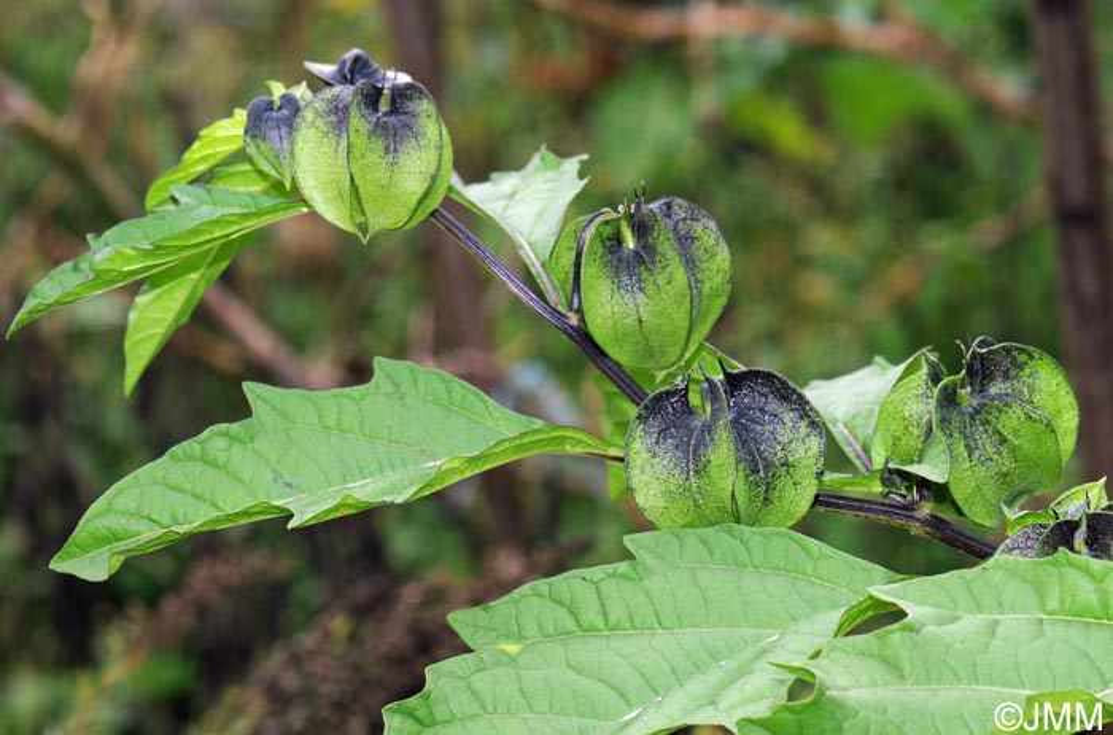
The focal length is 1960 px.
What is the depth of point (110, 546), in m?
0.29
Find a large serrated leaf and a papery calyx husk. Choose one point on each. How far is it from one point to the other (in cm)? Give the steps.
Large serrated leaf: at (314, 463), depth: about 29.8 cm
Papery calyx husk: at (727, 452), depth: about 28.9 cm
Difference across the image: about 6.2 cm
Depth difference = 29.8 - 28.9 = 0.9 cm
Total distance = sqrt(difference across the image^2 + depth difference^2) = sqrt(6.2^2 + 0.9^2) = 6.3 cm
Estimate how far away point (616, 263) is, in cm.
30.4
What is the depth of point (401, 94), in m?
0.30
